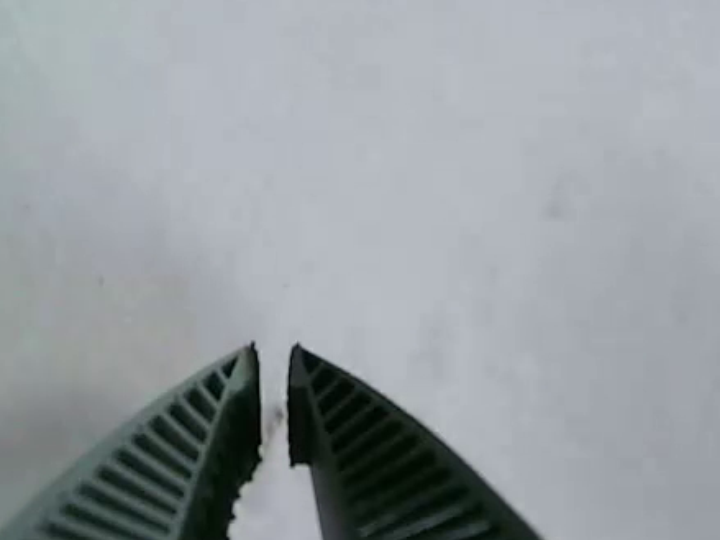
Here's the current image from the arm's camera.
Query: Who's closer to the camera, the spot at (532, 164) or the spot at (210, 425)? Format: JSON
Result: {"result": "spot at (210, 425)"}
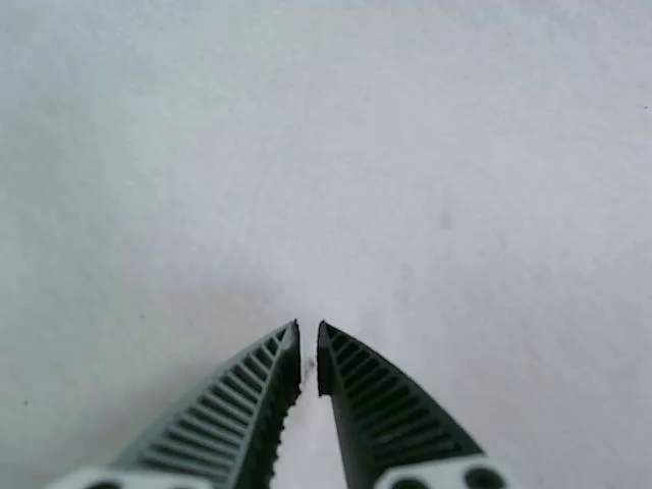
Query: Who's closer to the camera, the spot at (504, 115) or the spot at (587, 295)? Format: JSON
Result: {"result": "spot at (587, 295)"}
